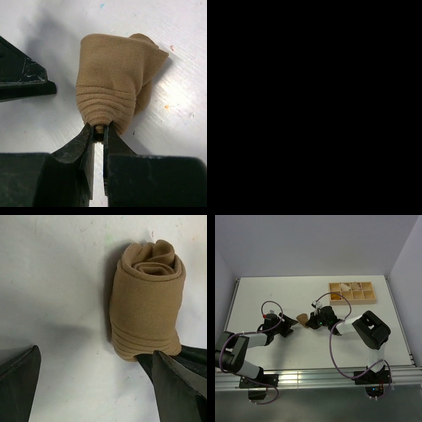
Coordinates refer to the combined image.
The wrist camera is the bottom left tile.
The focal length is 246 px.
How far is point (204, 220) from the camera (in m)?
0.301
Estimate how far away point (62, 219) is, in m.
0.131
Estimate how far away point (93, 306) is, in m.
0.183
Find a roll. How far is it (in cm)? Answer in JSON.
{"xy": [148, 302], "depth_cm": 16.4}
